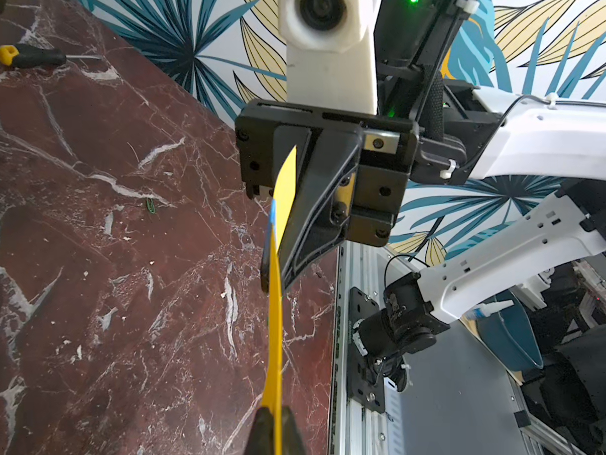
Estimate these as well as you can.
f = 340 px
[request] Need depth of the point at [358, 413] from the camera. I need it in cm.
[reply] 49.1 centimetres
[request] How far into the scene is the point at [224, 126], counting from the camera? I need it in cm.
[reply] 67.1 centimetres
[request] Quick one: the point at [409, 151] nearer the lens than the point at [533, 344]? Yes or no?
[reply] Yes
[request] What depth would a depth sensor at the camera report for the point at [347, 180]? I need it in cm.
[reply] 17.8 centimetres
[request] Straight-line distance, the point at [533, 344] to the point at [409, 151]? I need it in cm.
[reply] 97.2 centimetres
